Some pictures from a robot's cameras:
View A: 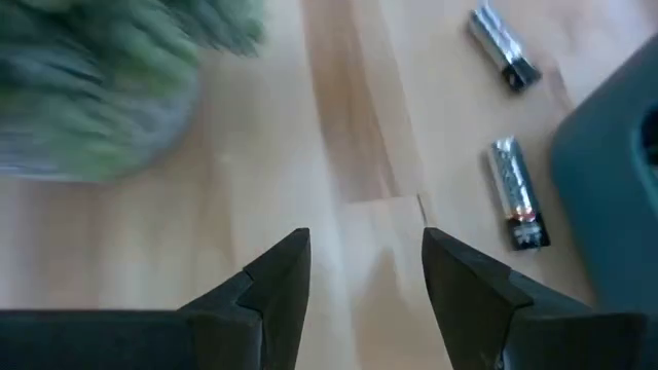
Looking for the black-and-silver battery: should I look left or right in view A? Right.
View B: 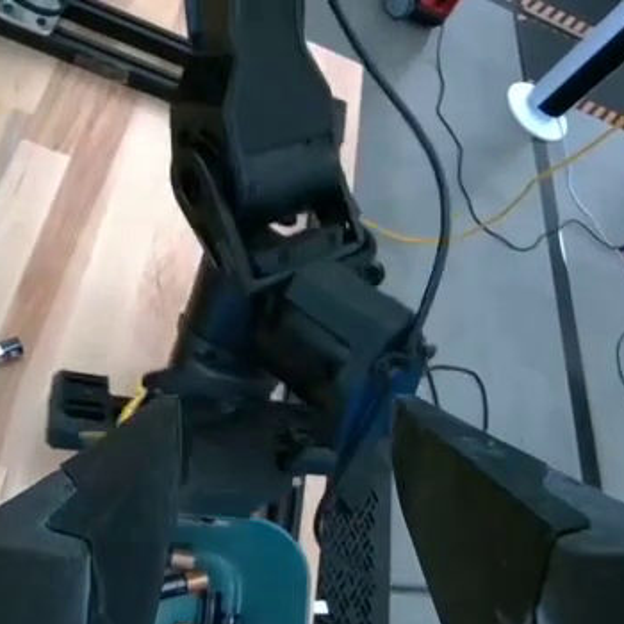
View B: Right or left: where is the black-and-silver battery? Left.
